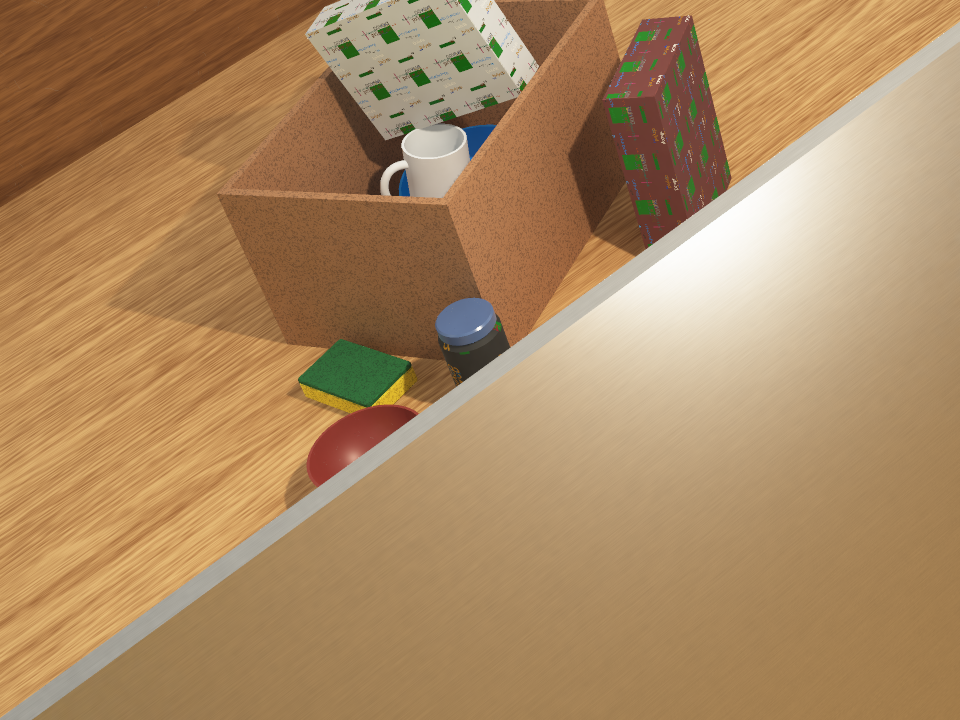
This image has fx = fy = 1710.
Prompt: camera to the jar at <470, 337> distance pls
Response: 175 centimetres

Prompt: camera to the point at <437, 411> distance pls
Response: 120 centimetres

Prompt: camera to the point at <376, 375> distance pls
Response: 186 centimetres

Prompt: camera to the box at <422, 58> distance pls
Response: 191 centimetres

